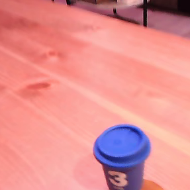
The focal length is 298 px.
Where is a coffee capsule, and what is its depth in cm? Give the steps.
Position in the image: (121, 162)
Opposite edges: (103, 170), (150, 149)
Span in the image = √((150 − 103)² + (170 − 149)²) = 51 px
Physical span ≈ 3.2 cm
Depth = focal length × physical span ÷ span in the image = 298 × 3.2 ÷ 51 = 18.7 cm
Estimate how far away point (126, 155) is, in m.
0.175
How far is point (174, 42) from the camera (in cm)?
40.1
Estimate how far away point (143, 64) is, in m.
0.358
